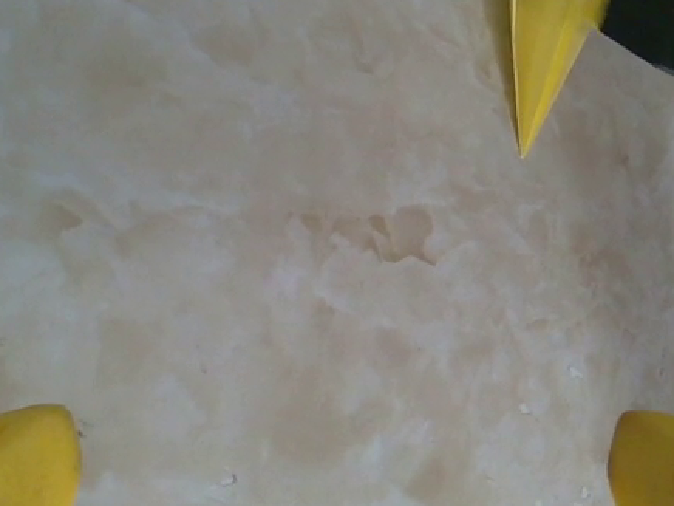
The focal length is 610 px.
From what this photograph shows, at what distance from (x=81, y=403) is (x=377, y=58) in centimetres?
18.7

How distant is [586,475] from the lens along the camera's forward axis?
370 mm

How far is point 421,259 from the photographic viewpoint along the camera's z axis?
0.288 metres

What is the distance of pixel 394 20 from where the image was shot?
0.922 ft

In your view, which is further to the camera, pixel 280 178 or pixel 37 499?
pixel 280 178

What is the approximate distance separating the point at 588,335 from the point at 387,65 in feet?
0.705

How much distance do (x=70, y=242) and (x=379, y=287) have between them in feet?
0.432

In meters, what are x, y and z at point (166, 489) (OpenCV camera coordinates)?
(-0.058, 0.080, 0.210)

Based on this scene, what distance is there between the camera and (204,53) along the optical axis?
0.724ft

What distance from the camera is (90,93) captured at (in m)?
0.195

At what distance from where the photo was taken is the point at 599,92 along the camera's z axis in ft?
1.298

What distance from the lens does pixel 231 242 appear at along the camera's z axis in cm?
22.6

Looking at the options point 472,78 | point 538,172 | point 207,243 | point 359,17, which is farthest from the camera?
point 538,172

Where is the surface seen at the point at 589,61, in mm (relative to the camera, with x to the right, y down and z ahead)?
(166, -126, 390)

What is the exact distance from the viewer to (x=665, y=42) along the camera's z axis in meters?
0.227

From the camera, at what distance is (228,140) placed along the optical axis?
0.742 feet

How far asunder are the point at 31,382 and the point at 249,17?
151mm

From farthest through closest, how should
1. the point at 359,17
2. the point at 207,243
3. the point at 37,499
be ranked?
the point at 359,17
the point at 207,243
the point at 37,499

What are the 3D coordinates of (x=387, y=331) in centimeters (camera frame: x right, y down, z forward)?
(2.2, 3.5, 27.4)

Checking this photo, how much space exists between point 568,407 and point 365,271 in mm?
176

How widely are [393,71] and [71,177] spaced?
0.504ft

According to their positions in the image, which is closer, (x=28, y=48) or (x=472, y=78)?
(x=28, y=48)

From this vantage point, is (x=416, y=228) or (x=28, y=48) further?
(x=416, y=228)
